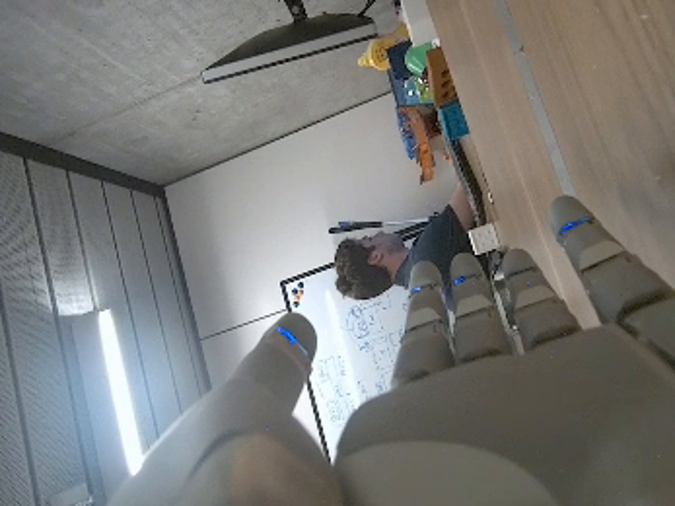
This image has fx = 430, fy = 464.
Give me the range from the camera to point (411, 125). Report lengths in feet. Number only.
7.2
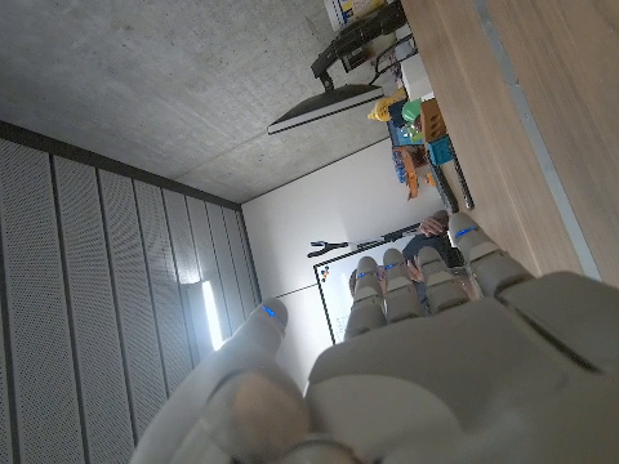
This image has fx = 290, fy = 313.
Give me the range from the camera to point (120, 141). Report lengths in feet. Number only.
5.3
